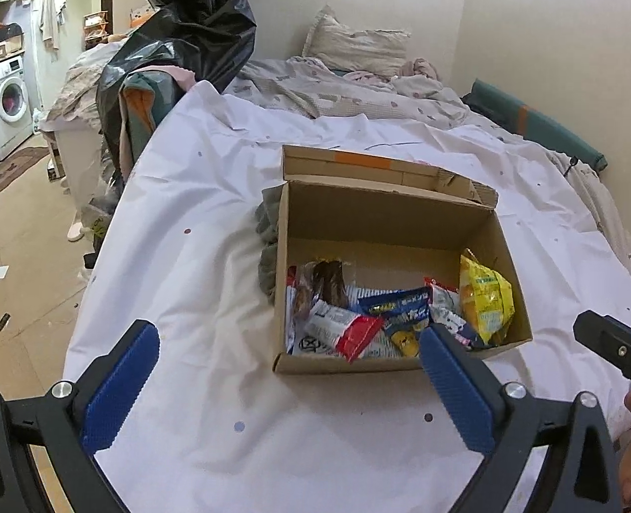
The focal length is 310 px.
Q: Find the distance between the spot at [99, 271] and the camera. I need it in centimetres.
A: 32.3 centimetres
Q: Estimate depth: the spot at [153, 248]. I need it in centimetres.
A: 37.8 centimetres
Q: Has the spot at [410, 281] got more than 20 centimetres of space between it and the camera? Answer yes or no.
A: Yes
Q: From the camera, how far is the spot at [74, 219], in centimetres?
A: 109.4 centimetres
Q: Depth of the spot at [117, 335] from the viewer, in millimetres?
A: 295 millimetres
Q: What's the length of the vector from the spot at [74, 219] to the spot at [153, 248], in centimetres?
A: 114.9 centimetres
